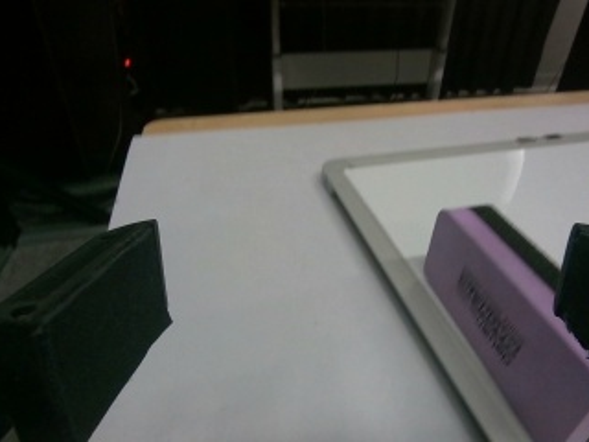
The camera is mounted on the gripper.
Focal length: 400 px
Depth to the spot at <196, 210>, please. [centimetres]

31.2

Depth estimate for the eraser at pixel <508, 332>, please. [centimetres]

16.6

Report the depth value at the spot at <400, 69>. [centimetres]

178.1

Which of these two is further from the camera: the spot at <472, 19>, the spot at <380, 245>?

spot at <472, 19>

